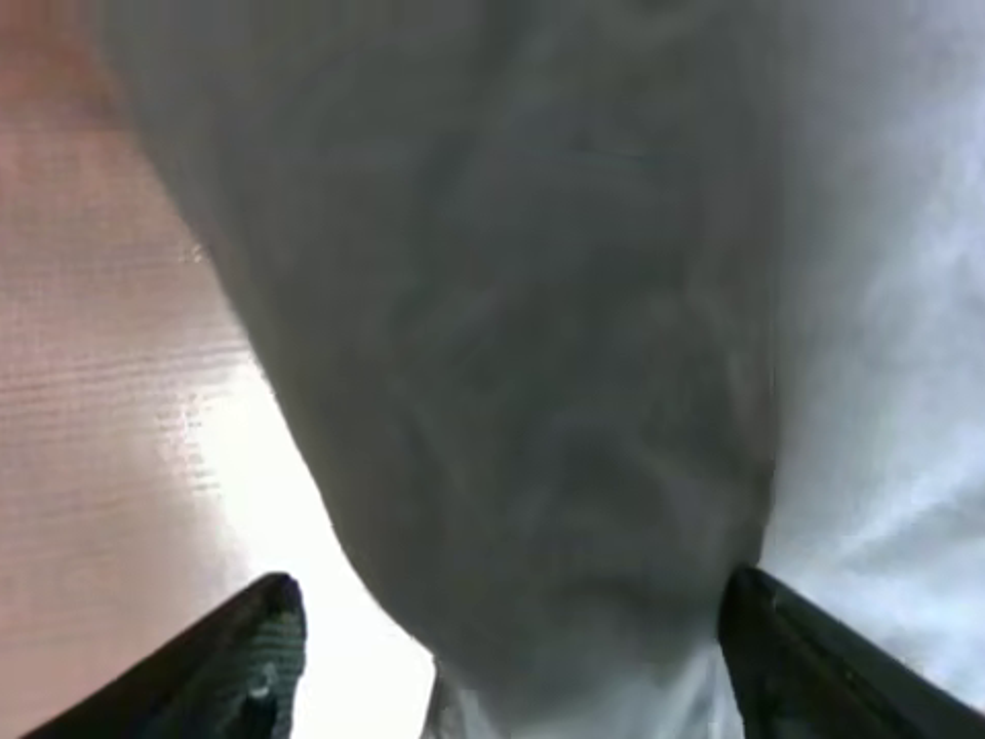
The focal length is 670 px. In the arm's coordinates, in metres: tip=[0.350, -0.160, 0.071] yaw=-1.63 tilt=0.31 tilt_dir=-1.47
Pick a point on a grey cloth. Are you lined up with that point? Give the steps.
Grey cloth: at (667, 257)
Where the gripper would land: (418, 390)
Gap right in the picture ≈ 0.065 m
Gap up in the picture ≈ 0.028 m
Picture right, in the arm's axes = (cos(yaw), sin(yaw)) = (cos(-1.63), sin(-1.63)) = (-0.059, -0.998)
Picture up, in the arm's axes = (-sin(yaw), cos(yaw)) = (0.998, -0.059)
Move = gap right × picture right + gap up × picture up = 0.065 × (-0.059, -0.998) + 0.028 × (0.998, -0.059) = (0.024, -0.067) m
New position = tip + move = (0.350, -0.160) + (0.024, -0.067) = (0.374, -0.227) m
Length of the move = √(0.024² + (-0.067)²) = 0.071 m
Lined up (within 0.02 m)? 0.071 ≥ 0.02, so no
